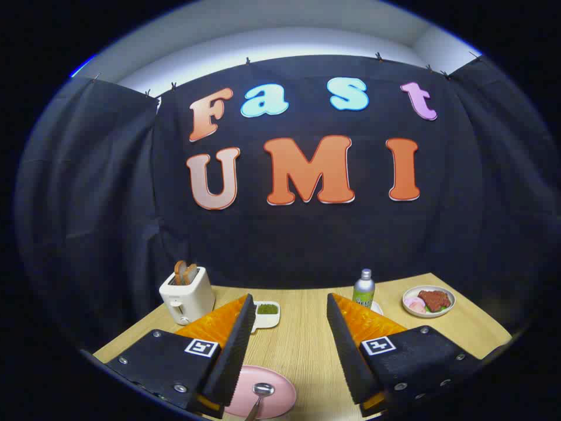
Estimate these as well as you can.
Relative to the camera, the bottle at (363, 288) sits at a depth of 420 millimeters.
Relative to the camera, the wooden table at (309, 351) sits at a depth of 342 millimeters.
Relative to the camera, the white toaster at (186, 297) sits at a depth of 423 millimeters.
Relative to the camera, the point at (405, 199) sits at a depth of 649 millimeters.
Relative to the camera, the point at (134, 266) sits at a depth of 744 millimeters.
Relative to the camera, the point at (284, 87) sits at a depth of 689 millimeters.
